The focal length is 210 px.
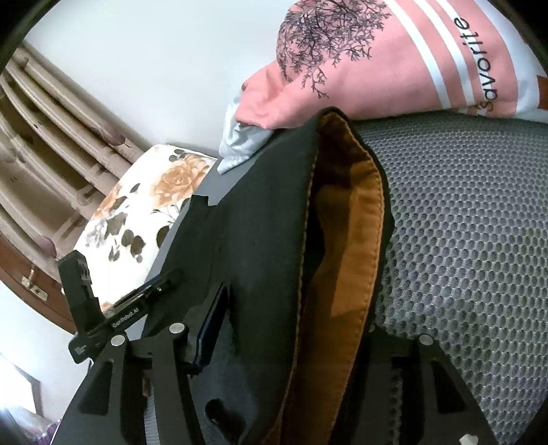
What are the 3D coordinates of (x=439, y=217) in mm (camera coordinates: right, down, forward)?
(124, -10, 121)

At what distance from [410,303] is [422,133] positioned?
175mm

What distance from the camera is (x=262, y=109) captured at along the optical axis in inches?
12.67

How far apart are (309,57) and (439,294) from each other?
0.308 m

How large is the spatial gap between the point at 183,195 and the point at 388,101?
52.0cm

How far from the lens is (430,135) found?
0.508 feet

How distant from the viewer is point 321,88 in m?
0.214

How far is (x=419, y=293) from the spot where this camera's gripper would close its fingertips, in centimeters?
9.6

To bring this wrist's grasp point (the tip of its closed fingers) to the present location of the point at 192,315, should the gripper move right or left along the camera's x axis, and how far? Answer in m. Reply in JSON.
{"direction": "left", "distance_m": 0.038}

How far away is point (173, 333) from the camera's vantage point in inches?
2.82

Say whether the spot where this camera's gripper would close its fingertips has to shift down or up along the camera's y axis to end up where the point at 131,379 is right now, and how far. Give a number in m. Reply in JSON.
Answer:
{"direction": "down", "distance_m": 0.017}

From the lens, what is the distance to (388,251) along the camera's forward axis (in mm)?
139

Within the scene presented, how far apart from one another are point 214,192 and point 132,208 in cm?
29.8

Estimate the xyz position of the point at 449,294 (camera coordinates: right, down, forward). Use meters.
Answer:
(0.110, 0.040, 0.093)

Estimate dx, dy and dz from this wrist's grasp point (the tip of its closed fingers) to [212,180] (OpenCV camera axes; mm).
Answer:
(-156, -164, 380)

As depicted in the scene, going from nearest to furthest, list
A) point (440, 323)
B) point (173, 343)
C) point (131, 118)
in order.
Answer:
point (173, 343)
point (440, 323)
point (131, 118)

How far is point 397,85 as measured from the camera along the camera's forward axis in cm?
14.7

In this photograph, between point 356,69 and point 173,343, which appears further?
point 356,69

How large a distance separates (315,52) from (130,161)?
86.6 cm

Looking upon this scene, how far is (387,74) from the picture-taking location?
0.473 feet

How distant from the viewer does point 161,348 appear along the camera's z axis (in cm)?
6.3

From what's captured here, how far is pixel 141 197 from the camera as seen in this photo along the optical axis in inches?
21.18

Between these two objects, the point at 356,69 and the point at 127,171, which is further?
the point at 127,171

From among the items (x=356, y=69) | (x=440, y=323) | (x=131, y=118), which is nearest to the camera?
(x=440, y=323)

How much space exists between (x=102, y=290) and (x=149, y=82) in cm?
65.2

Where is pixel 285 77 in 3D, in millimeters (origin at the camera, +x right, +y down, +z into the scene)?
(21, -258, 285)

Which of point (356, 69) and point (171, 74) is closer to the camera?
point (356, 69)
